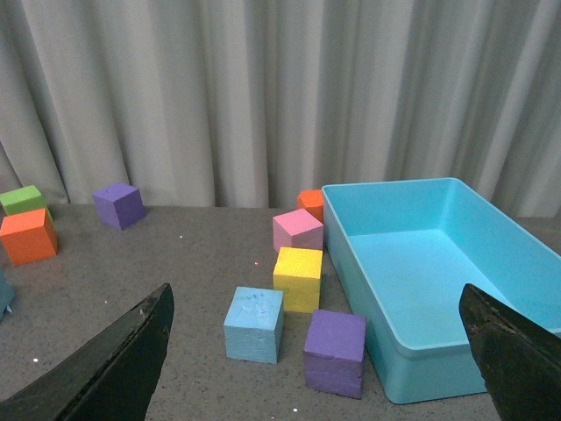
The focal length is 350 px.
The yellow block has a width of 2.4 inches.
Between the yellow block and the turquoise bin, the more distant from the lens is the yellow block.
